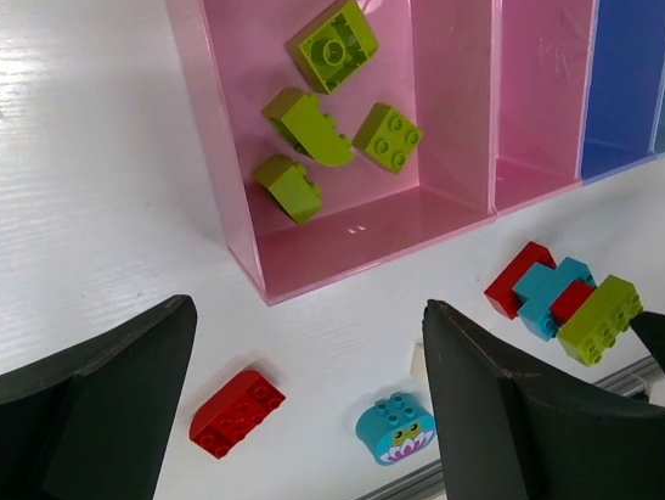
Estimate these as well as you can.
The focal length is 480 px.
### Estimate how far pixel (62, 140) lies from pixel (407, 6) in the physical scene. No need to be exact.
I'd say 212 mm.

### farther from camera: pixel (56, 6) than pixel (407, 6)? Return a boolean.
false

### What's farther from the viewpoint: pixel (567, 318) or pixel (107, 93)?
I think pixel (567, 318).

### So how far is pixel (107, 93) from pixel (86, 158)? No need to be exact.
About 35 mm apart.

